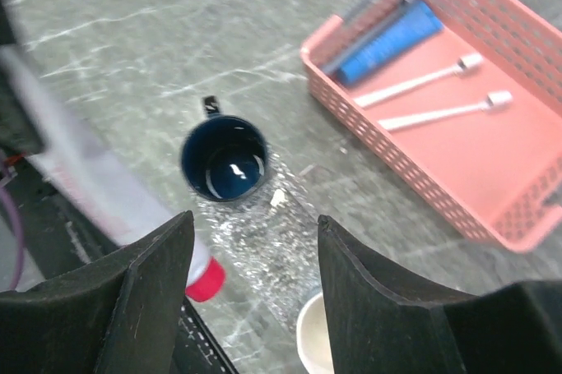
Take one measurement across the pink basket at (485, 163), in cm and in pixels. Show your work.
Actual span ≈ 21.4 cm
Opposite edges: (395, 171), (538, 17)
Apparent span = √((538 − 395)² + (171 − 17)²) = 210 px
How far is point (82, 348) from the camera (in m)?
0.062
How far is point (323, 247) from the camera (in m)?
0.125
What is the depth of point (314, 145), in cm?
44.3
